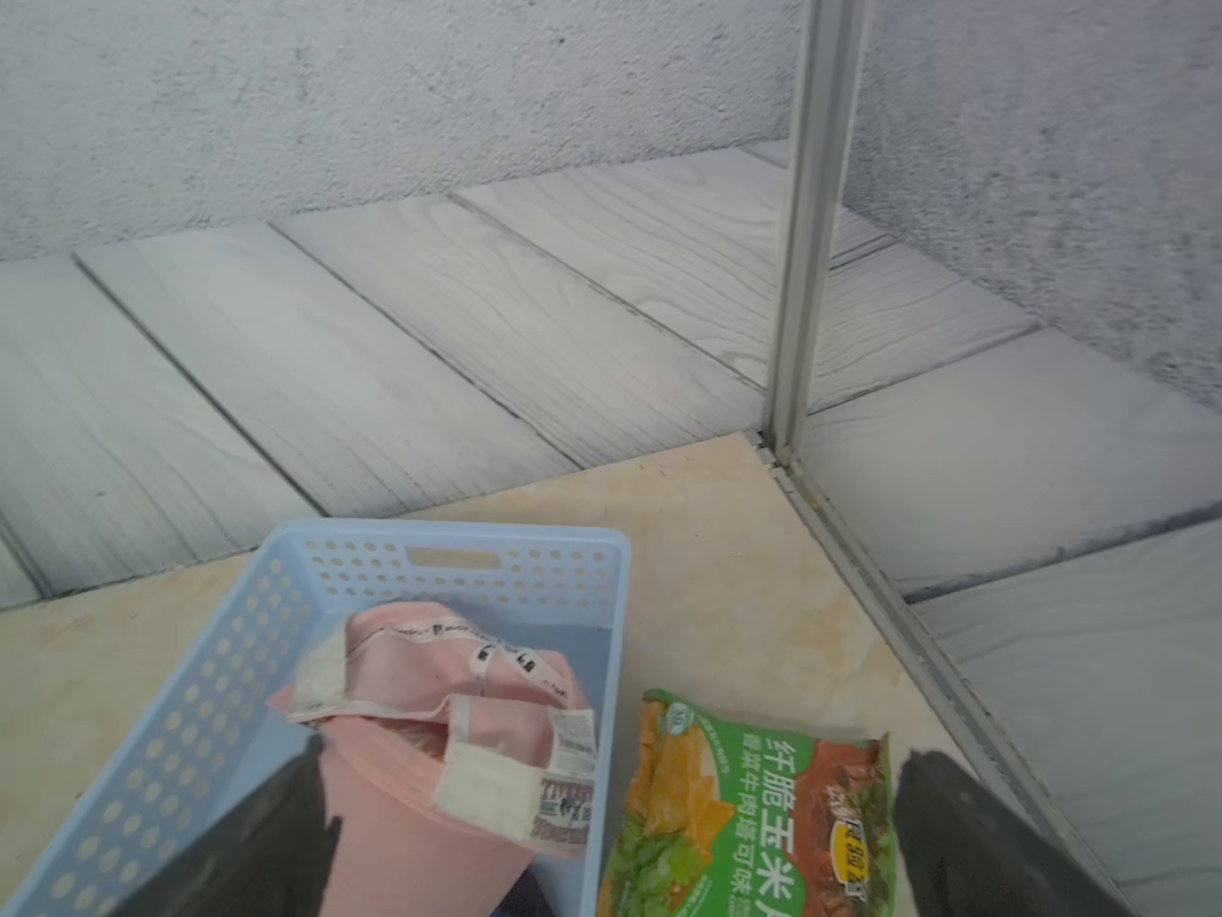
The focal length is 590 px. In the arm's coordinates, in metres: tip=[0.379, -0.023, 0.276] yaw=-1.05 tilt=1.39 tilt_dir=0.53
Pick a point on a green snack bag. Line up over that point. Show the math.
Green snack bag: pixel (756, 815)
Going straight down, the gripper lands: below the image
Gap right in the image ~ 0.049 m
Gap up in the image ~ 0.078 m
Image right, in the arm's axes = (cos(yaw), sin(yaw)) = (cos(-1.05), sin(-1.05)) = (0.498, -0.867)
Image up, in the arm's axes = (-sin(yaw), cos(yaw)) = (0.867, 0.498)
Move = gap right * image right + gap up * image up = 0.049 * (0.498, -0.867) + 0.078 * (0.867, 0.498) = (0.092, -0.004) m
Goal = tip + move = (0.379, -0.023) + (0.092, -0.004) = (0.471, -0.027) m
Distance to move = sqrt(0.092**2 + (-0.004)**2) = 0.092 m
Lined up to begin with (within 0.02 m)? 0.092 >= 0.02, so no
